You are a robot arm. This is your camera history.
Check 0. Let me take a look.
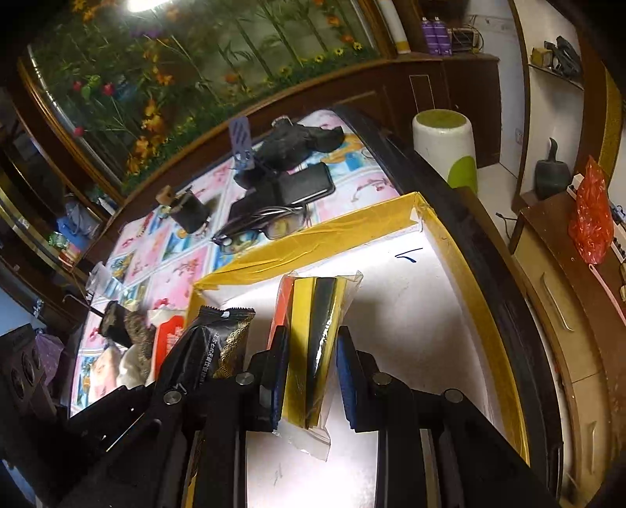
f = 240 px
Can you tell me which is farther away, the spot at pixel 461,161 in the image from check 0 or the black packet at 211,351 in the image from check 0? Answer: the spot at pixel 461,161 in the image from check 0
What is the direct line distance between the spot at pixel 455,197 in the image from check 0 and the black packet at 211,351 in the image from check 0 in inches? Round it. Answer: 11 inches
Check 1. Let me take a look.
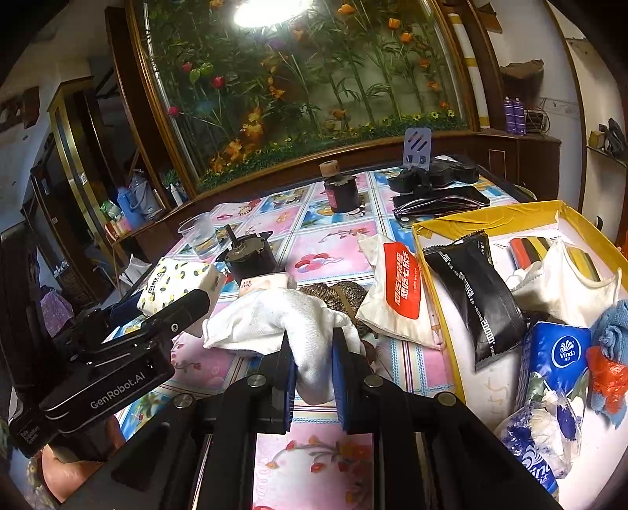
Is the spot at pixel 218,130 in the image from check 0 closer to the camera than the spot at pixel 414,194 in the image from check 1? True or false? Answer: false
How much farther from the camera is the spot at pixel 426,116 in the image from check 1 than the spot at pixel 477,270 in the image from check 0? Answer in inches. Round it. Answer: 34 inches
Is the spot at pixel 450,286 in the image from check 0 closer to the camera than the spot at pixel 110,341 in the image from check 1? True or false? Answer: false
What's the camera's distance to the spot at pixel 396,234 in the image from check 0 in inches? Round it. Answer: 8 inches
